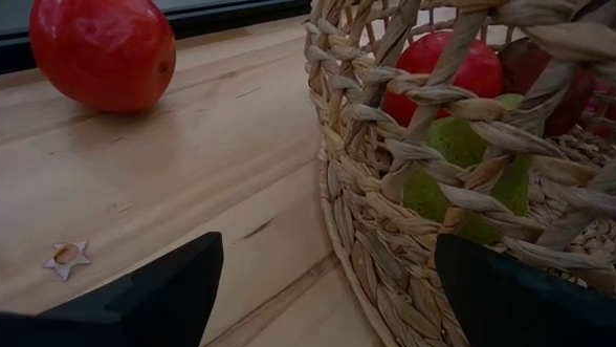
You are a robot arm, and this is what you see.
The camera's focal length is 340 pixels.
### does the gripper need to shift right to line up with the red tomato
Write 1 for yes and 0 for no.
0

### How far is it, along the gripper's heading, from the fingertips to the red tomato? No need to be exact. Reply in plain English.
Along the tool axis, the red tomato sits beyond the tool tip by 12 centimeters.

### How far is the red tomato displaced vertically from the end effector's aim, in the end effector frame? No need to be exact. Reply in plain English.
For the arm to point straight at the red tomato, its up/down shift in the gripper's own frame is 6 centimeters up.

